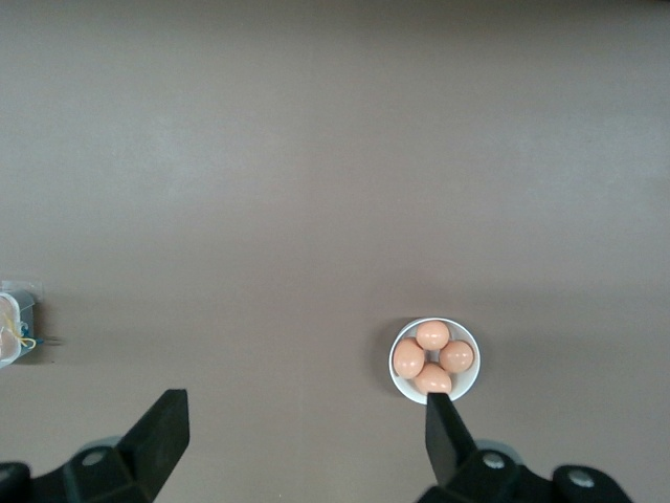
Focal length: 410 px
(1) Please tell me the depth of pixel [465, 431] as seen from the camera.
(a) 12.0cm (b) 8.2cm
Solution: (a) 12.0cm
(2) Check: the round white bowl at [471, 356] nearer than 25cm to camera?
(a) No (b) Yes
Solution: (a) No
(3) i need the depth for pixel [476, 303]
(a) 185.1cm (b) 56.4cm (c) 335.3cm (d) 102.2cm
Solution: (b) 56.4cm
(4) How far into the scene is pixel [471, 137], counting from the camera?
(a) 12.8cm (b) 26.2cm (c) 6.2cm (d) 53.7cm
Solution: (d) 53.7cm
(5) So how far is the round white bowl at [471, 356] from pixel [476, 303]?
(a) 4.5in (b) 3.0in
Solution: (b) 3.0in
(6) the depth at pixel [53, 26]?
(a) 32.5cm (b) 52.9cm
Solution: (b) 52.9cm
